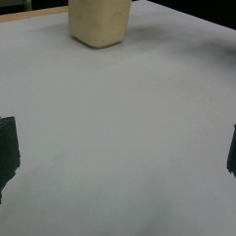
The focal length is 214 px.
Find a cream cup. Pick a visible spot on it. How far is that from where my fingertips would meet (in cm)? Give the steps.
Where the fingertips would meet: pixel (121, 132), depth: about 11.4 cm
Cream cup: pixel (99, 23), depth: about 32.5 cm
Ahead = object depth - fingertip depth = 32.5 - 11.4 = 21.1 cm
Right of the fingertips: about -1.5 cm
Down from the fingertips: about -15.3 cm
Total distance = sqrt(ahead^2 + right^2 + down^2) = sqrt(21.1^2 + (-1.5)^2 + (-15.3)^2) = 26.1 cm
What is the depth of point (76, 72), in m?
0.30
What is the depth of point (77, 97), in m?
0.26
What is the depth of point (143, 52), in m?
0.37
